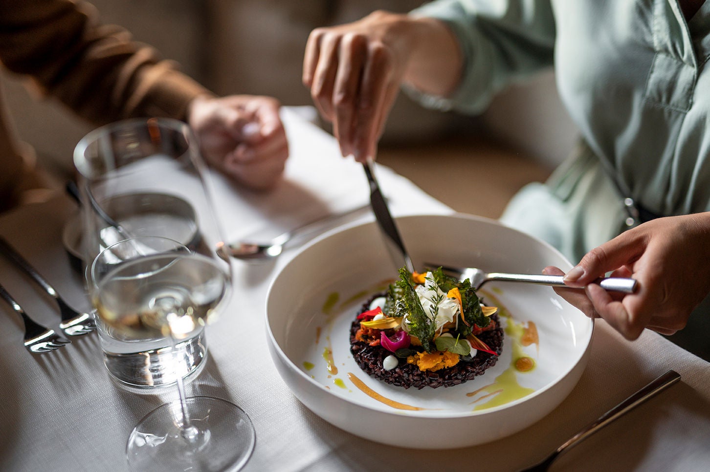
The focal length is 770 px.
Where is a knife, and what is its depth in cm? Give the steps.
Position in the image: (386, 222)
Edges: (364, 162), (409, 270)
Apparent span = √((409 - 364)² + (270 - 162)²) = 117 px
Real span ≈ 9.7 cm
Distance from the camera = focal length · real span / apparent span = 770 · 9.7 / 117 = 63.8 cm
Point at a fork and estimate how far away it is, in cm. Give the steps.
Position in the image: (540, 280)
Edges: (425, 265), (635, 286)
Apparent span = √((635 - 425)² + (286 - 265)²) = 211 px
Real span ≈ 14.7 cm
Distance from the camera = focal length · real span / apparent span = 770 · 14.7 / 211 = 53.6 cm
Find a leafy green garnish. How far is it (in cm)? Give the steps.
Position in the image: (413, 311)
Edges: (399, 269), (430, 351)
Apparent span = √((430 - 399)² + (351 - 269)²) = 88 px
Real span ≈ 5.9 cm
Distance from the camera = focal length · real span / apparent span = 770 · 5.9 / 88 = 51.6 cm
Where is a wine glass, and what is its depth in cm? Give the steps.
Position in the image: (160, 283)
Edges: (128, 121), (194, 468)
Apparent span = √((194 - 128)² + (468 - 121)²) = 353 px
Real span ≈ 23.0 cm
Distance from the camera = focal length · real span / apparent span = 770 · 23.0 / 353 = 50.2 cm
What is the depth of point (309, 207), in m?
0.733
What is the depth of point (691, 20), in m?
0.613
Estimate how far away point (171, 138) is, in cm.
65.4
